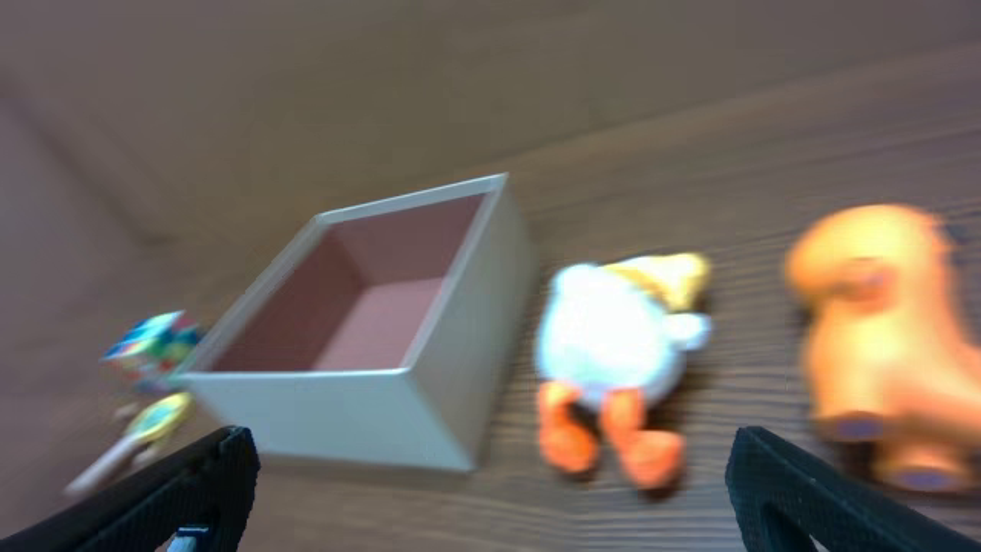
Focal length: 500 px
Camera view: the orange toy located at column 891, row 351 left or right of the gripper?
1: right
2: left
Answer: 1
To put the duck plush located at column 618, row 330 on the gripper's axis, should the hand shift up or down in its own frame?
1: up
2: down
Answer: 2
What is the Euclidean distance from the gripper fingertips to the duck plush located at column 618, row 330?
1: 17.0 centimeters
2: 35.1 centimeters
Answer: 1
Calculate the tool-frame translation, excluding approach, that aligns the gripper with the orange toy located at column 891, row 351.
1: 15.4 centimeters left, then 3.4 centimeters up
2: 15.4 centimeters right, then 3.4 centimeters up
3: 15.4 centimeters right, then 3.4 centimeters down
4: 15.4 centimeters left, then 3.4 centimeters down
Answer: 3
